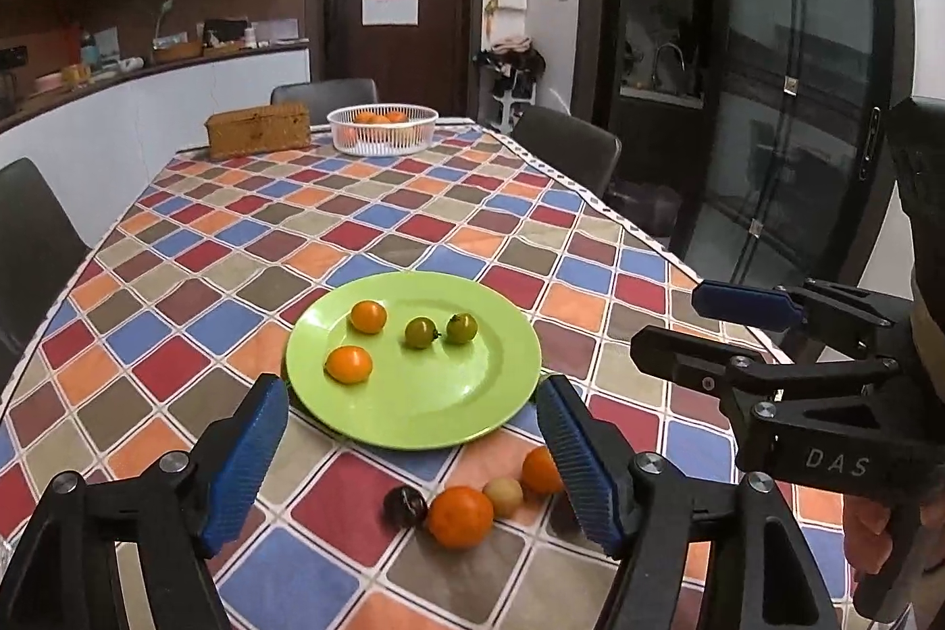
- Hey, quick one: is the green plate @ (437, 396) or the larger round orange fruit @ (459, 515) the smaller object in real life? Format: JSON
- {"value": "larger round orange fruit"}
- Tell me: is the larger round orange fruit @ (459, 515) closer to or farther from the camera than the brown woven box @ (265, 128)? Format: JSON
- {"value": "closer"}
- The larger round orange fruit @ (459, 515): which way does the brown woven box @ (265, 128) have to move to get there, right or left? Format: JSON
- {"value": "right"}
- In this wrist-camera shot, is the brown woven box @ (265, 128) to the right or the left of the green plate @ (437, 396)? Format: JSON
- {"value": "left"}
